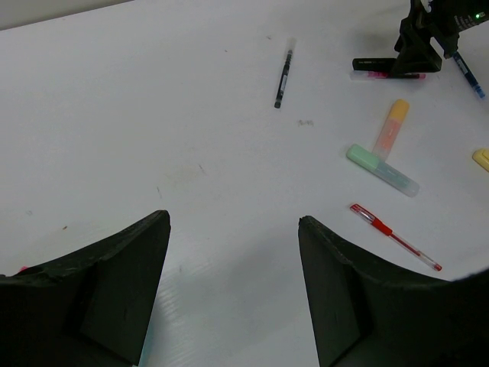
> Estimate the straight-line distance from the gripper tips to the pastel green highlighter near [362, 157]. (Unit: cm) Tell me briefly.
Close to 34.4 cm.
> The red pen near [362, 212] sits on which side of the fingers, left or right? Tell me briefly.
Right, no doubt.
> Depth estimate for the red pen, please. (Unit: cm) Tell me briefly.
It's roughly 42.0 cm from the lens.
> Which way is the orange highlighter near [399, 108], left or right of the gripper jaws? Tell me briefly.
From what I can see, right.
